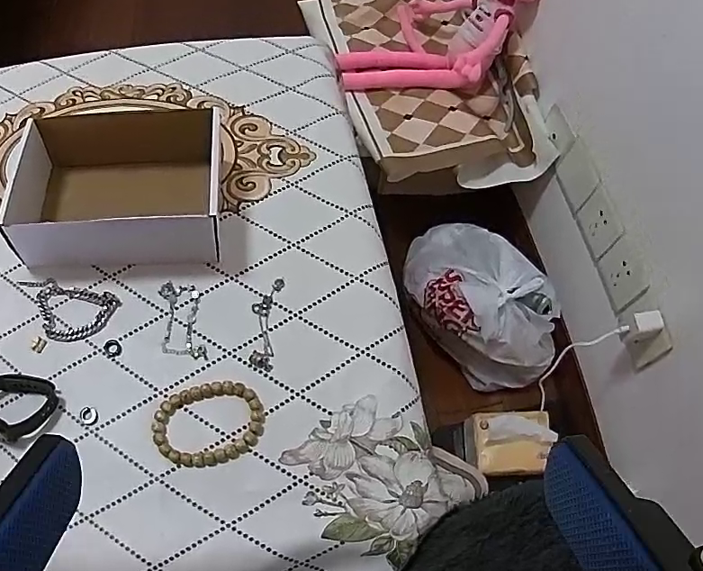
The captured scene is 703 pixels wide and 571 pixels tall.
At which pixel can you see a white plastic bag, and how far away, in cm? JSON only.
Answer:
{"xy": [484, 309], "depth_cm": 80.2}

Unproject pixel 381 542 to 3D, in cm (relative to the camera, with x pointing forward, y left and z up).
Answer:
(38.3, -2.4, -19.1)

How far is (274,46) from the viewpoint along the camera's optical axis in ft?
2.034

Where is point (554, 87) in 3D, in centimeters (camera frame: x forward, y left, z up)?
(86.1, -34.9, 33.3)

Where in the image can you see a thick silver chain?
[75,313]

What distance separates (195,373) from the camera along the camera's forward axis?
1.388 feet

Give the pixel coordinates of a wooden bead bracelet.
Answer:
(210, 421)

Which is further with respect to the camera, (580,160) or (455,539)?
(580,160)

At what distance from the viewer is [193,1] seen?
1341 mm

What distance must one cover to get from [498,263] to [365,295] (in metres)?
0.457

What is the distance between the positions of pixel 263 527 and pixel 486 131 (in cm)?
75.8

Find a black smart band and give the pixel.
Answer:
(12, 408)

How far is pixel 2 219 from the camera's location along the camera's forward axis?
1.244ft

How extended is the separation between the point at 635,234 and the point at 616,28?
0.981 feet

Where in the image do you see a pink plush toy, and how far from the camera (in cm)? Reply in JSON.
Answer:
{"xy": [488, 31], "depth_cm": 85.5}

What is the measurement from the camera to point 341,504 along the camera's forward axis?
0.393 m

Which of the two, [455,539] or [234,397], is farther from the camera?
[234,397]

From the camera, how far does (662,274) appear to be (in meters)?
0.679

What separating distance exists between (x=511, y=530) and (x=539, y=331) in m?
0.553

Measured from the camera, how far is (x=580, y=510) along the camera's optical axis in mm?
94

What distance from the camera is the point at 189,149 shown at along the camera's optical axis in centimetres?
50.3
